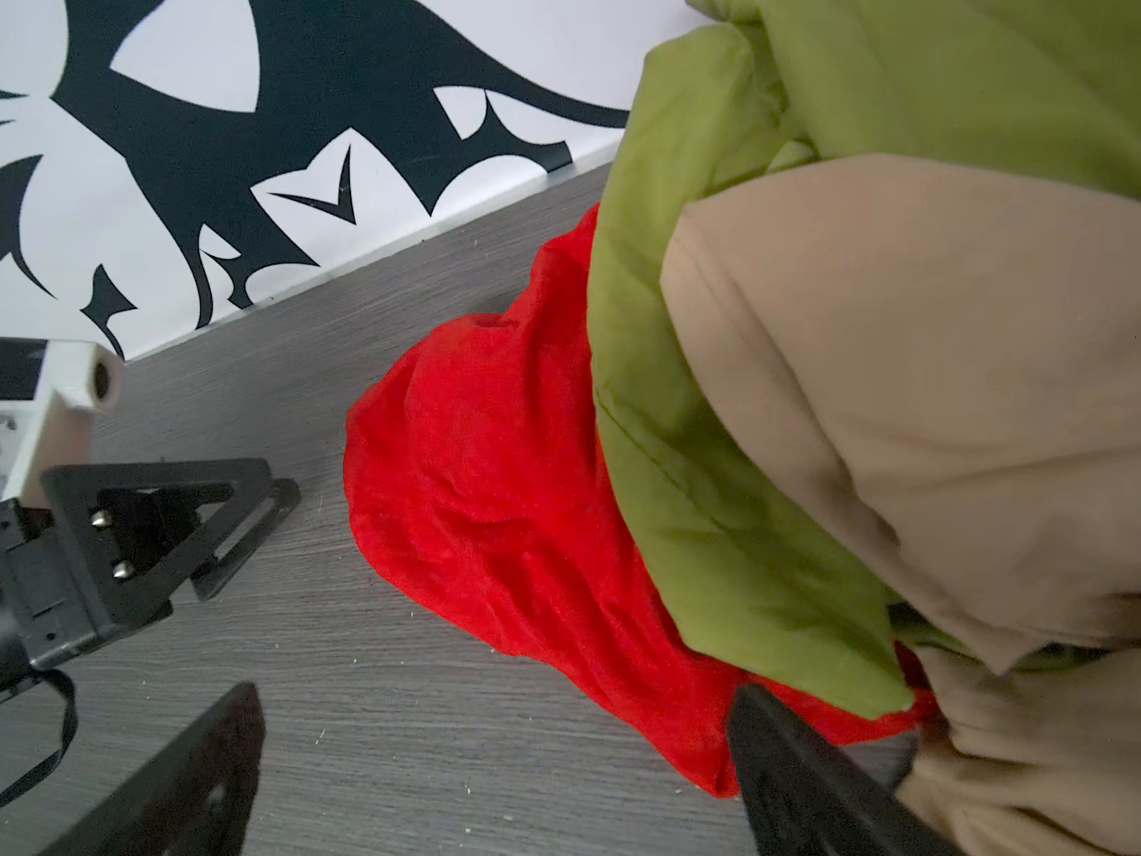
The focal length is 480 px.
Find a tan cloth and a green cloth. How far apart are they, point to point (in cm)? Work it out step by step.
Tan cloth: at (946, 334), depth ≈ 11.4 cm
Green cloth: at (1070, 90), depth ≈ 13.1 cm
Difference in the image plane ≈ 8.2 cm
Depth difference = 13.1 − 11.4 = 1.7 cm
Straight-line distance = √(difference in the image plane² + depth difference²) = √(8.2² + 1.7²) = 8.4 cm
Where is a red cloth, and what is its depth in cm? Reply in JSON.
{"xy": [485, 518], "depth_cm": 24.0}
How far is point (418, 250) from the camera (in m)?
0.365
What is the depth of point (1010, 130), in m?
0.135
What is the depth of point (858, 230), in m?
0.118
